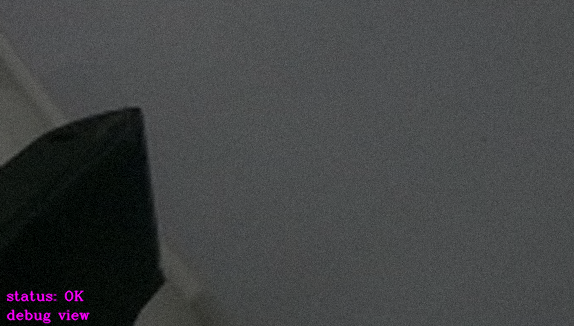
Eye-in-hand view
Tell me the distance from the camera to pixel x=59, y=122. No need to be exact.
I'd say 130 mm.
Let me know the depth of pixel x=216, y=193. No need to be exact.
Maybe 251 mm.
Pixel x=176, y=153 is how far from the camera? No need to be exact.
About 266 mm from the camera.
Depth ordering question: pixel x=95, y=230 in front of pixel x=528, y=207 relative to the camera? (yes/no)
Yes.
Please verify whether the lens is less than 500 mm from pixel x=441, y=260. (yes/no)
Yes.
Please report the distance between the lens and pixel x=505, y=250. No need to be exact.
220 mm or so.
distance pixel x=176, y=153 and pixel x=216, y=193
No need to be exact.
I get 25 mm.
